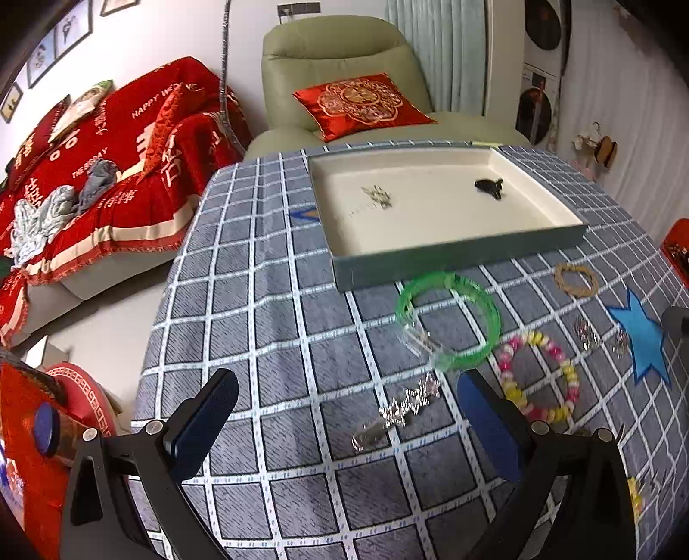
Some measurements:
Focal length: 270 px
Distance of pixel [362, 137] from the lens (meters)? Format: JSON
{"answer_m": 0.727}

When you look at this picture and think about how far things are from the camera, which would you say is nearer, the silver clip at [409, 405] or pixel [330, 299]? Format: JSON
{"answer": "silver clip at [409, 405]"}

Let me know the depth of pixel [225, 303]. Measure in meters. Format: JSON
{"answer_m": 0.206}

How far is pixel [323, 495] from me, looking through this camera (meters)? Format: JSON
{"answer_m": 0.114}

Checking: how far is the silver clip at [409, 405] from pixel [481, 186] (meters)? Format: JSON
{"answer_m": 0.280}

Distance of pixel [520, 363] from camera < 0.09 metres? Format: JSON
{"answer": false}

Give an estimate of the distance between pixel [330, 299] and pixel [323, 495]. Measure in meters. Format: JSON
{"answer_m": 0.136}

